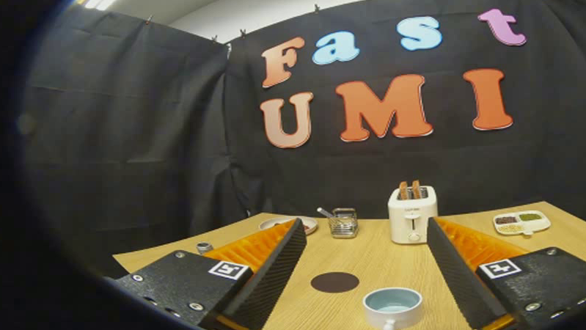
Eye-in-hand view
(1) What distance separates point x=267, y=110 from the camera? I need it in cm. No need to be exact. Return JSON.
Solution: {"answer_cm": 130}
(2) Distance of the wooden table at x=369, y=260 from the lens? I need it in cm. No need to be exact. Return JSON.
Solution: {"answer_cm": 57}
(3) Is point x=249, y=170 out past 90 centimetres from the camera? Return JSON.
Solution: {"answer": true}
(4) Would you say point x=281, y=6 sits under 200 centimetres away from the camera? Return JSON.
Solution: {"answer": true}
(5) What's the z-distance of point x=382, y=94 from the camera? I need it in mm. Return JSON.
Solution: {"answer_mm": 906}
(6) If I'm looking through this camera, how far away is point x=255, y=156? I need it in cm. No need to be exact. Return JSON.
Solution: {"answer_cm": 140}
